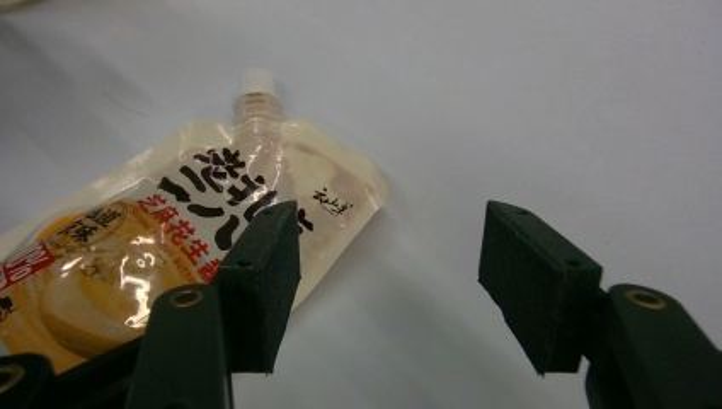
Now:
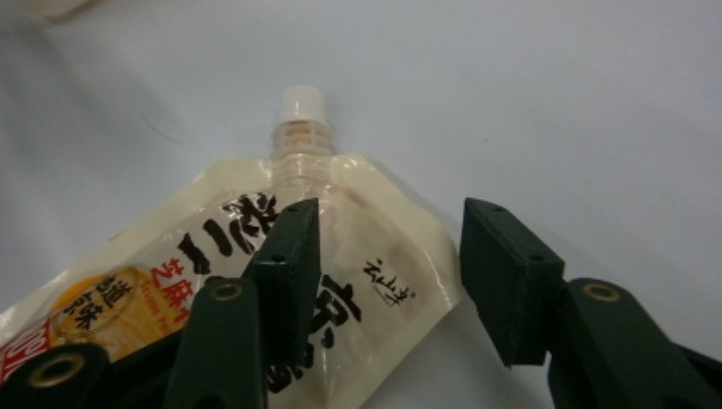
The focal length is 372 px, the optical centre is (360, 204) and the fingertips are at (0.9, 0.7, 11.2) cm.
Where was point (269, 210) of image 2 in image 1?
[234, 160]
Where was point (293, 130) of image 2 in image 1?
[251, 100]
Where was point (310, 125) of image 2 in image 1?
[265, 97]
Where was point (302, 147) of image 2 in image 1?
[258, 112]
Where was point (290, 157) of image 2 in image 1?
[249, 121]
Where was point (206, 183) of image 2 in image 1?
[178, 141]
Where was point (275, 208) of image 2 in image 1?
[238, 158]
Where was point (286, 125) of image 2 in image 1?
[245, 96]
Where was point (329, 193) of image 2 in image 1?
[282, 148]
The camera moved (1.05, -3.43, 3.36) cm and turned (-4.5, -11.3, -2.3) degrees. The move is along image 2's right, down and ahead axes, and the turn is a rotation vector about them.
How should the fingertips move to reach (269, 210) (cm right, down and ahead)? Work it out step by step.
Same point in image 1: (234, 160)
Lens distortion: small
With the camera's turn undone = (234, 160) rotated by (4.5, 11.3, 2.3) degrees = (313, 129)
Shift in y = 129 - 210 = -81 px
Pixels from centre = 129 - 204 = -75 px
Depth = (focal length · move down - pixels from centre · move ahead) / shift = (372 · (-3.43) - (-75) · 3.36) / (-81) = (-1275.96 - (-252)) / (-81) = -1023.96 / (-81) = 12.6 cm
Right of the camera = (x - centre x) · depth / focal length = (269 - 360) · 12.6 / 372 = -3.1 cm
Down from the camera = (y - centre y) · depth / focal length = (210 - 204) · 12.6 / 372 = 0.2 cm
Offset = (right, down, depth) - fingertips = (-3.1, 0.2, 12.6) - (0.9, 0.7, 11.2) = (-4.0, -0.5, 1.4) cm
Would the fingertips close on that exact spot? no
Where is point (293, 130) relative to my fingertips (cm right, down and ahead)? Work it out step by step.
Same point in image 1: (251, 100)
Lens distortion: small
With the camera's turn undone = (251, 100) rotated by (4.5, 11.3, 2.3) degrees = (330, 69)
Shift in y = 69 - 130 = -61 px
Pixels from centre = 69 - 204 = -135 px
Depth = (focal length · move down - pixels from centre · move ahead) / shift = (372 · (-3.43) - (-135) · 3.36) / (-61) = (-1275.96 - (-453.6)) / (-61) = -822.36 / (-61) = 13.5 cm
Right of the camera = (x - centre x) · depth / focal length = (293 - 360) · 13.5 / 372 = -2.4 cm
Down from the camera = (y - centre y) · depth / focal length = (130 - 204) · 13.5 / 372 = -2.7 cm
Offset = (right, down, depth) - fingertips = (-2.4, -2.7, 13.5) - (0.9, 0.7, 11.2) = (-3.3, -3.4, 2.3) cm
Would the fingertips close on that exact spot? no
